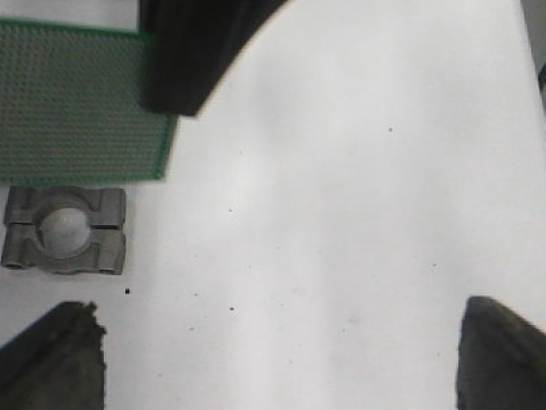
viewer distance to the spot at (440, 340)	30 centimeters
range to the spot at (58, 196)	31 centimeters
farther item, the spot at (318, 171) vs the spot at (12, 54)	The spot at (318, 171)
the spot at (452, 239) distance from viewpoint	32 centimeters
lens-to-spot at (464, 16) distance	37 centimeters
